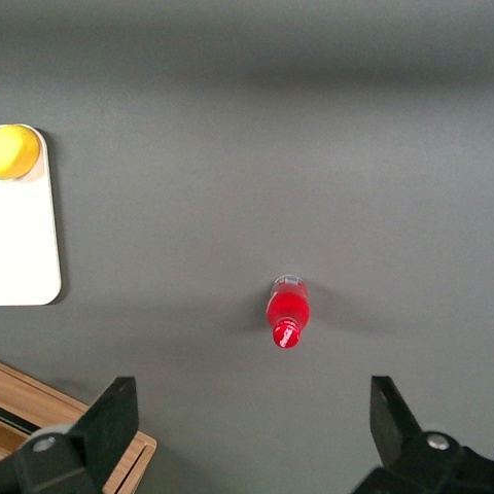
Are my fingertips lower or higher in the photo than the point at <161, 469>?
Higher
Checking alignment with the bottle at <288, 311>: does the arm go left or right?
Right
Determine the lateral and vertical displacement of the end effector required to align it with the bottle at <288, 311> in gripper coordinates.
25 mm to the right, then 58 mm down
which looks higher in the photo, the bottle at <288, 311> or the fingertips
The bottle at <288, 311>
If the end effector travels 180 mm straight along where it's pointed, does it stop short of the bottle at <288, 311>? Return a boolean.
True
